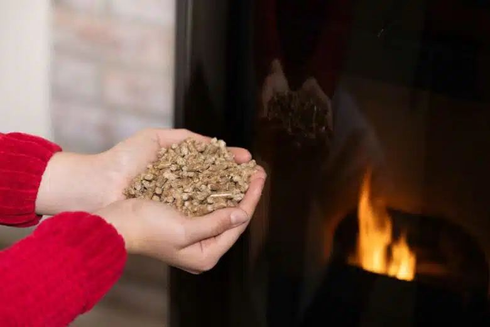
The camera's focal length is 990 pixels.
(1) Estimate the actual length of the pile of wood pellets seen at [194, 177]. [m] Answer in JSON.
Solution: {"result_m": 0.120}
